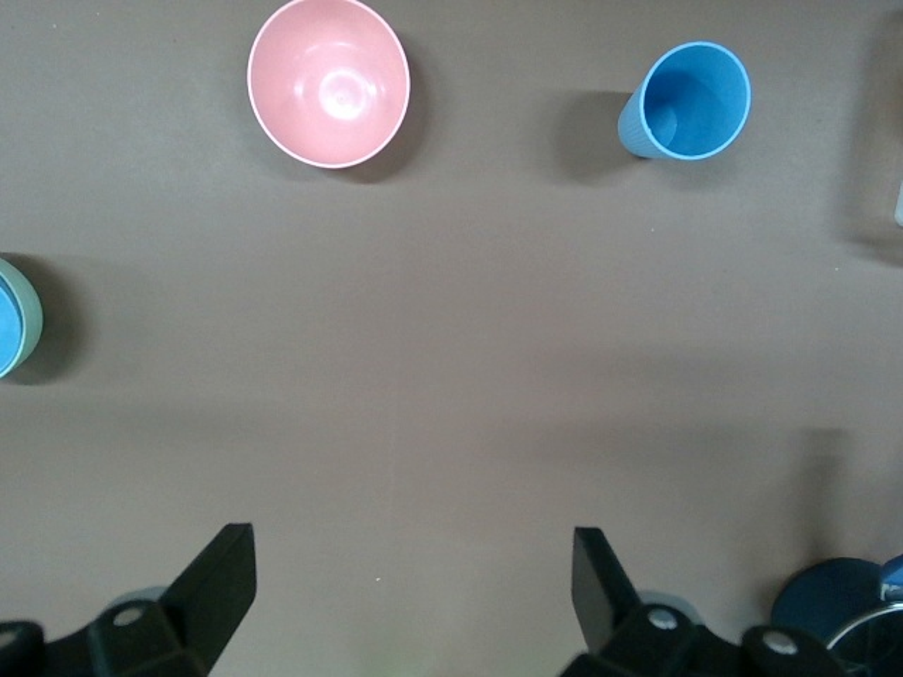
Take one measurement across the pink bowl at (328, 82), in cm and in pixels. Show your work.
Actual size ≈ 13.7 cm
Opposite edges: (249, 84), (409, 84)
Size in pixels = 409 − 249 = 160 px
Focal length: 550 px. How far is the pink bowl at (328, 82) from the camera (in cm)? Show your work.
Distance from the camera = focal length × actual size ÷ size in pixels = 550 × 13.7 ÷ 160 = 47.1 cm
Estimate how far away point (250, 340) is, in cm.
55.7
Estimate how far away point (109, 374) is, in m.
0.566
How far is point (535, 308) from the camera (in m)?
0.548
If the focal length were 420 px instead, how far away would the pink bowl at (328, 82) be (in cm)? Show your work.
Distance from the camera = focal length × actual size ÷ size in pixels = 420 × 13.7 ÷ 160 = 36.0 cm
